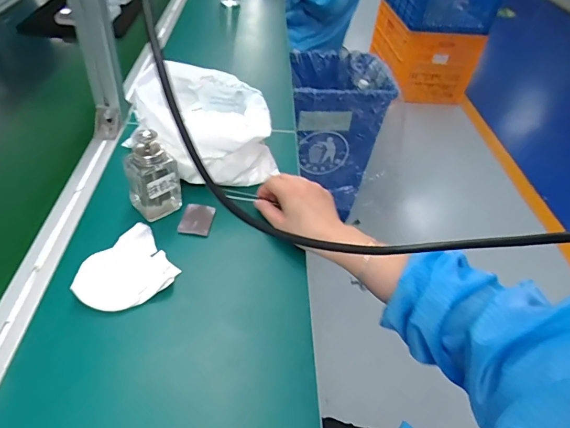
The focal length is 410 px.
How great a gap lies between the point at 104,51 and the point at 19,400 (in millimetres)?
465

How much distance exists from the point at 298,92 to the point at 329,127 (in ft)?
0.50

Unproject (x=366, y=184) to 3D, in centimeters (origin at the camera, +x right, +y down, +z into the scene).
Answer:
(27.1, -9.8, 137.1)

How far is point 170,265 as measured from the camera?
0.48 meters

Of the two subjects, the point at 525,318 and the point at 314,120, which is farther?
the point at 314,120

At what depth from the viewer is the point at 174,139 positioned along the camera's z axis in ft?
1.78

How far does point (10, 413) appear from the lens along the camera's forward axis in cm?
36.8

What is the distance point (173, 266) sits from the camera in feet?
1.58

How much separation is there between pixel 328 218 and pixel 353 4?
104.9cm

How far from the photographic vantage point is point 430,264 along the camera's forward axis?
0.44 metres

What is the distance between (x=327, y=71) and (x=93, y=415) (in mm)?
1228

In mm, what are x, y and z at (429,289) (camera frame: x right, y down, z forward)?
(148, 77, 421)

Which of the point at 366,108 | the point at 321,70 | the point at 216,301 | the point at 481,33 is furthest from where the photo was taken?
the point at 481,33

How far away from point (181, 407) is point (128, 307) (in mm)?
119

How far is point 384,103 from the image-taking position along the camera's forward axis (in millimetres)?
1206

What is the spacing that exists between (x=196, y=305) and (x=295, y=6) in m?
1.20

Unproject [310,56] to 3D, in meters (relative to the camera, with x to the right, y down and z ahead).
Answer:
(0.085, -0.517, 1.349)

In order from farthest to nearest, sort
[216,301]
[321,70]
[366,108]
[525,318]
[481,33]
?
[481,33], [321,70], [366,108], [216,301], [525,318]

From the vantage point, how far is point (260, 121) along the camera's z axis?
0.59m

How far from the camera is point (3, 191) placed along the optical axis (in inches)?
45.16

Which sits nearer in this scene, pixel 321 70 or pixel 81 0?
pixel 81 0

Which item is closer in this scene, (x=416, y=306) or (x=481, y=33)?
(x=416, y=306)

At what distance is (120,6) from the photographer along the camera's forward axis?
3.412 ft
